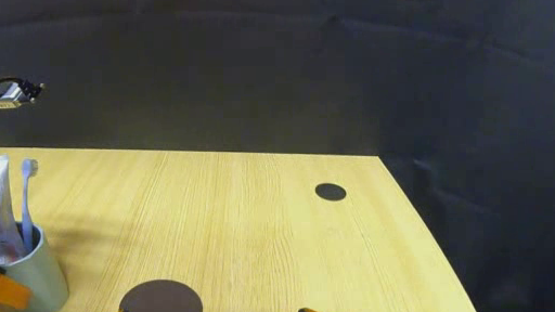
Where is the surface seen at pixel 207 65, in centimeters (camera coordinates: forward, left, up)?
(55.1, 11.1, 17.1)

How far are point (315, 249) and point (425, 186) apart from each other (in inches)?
15.19

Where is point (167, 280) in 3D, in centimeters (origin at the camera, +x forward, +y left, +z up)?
(35.9, 12.1, -16.1)

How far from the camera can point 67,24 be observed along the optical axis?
1.562 ft

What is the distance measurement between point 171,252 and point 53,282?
15.6 cm

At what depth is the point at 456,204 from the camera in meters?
0.67

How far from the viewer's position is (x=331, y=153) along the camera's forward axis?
2.206ft

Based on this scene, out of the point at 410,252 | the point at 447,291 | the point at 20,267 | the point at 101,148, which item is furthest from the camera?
the point at 101,148

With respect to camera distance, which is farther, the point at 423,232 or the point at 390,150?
the point at 390,150

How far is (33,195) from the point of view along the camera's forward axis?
18.72 inches

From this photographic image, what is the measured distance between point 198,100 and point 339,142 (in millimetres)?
276

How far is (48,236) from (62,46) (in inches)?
14.71

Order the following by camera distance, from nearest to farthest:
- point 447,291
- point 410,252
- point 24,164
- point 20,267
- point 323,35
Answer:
point 20,267
point 24,164
point 447,291
point 410,252
point 323,35

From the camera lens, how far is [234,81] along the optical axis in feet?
1.88

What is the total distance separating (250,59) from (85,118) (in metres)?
0.34

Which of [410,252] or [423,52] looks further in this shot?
[423,52]

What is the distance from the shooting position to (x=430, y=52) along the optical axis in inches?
21.51

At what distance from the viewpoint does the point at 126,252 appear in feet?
1.28

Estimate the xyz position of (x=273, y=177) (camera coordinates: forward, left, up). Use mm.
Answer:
(602, 6, -41)

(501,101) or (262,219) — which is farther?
(501,101)

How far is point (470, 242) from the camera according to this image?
0.67 metres

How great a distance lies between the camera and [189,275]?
14.60 inches

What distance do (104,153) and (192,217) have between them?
11.65 inches
